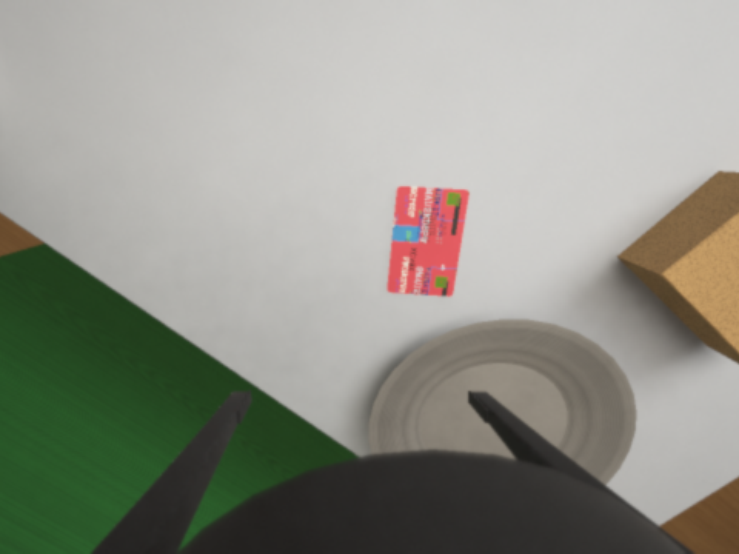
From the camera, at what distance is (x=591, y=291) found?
12.45 inches

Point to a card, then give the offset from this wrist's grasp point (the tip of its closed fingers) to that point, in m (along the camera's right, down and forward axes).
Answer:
(427, 240), offset (0.048, -0.072, 0.163)

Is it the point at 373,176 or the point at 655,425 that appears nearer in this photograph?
the point at 373,176

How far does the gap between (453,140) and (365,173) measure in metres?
0.066

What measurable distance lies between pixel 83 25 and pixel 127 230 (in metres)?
0.145

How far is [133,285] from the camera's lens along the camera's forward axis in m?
0.305

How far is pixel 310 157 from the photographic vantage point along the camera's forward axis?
27.6 centimetres

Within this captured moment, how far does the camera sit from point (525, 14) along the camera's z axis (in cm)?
25.2

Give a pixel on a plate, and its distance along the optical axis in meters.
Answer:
(519,376), 0.336 meters

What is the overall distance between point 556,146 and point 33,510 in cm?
63.9

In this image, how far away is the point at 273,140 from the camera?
271mm

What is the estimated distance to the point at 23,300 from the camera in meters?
0.573

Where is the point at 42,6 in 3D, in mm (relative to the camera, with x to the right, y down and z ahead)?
(-227, -188, 238)

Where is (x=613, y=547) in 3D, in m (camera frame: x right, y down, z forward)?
(0.018, 0.020, 0.029)

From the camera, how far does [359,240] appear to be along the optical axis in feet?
0.976

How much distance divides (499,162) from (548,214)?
0.183 ft

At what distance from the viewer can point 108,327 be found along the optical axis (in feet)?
2.145

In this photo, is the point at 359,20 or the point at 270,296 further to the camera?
the point at 270,296
